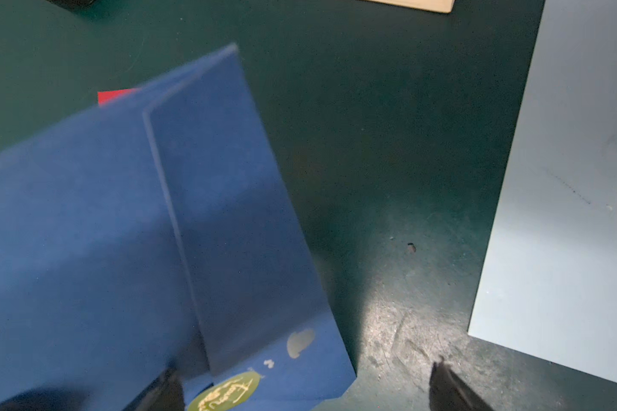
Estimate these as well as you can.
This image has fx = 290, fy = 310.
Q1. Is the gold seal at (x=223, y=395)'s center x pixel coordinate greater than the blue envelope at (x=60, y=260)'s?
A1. Yes

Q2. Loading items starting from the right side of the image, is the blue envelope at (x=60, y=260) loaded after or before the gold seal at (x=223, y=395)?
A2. After

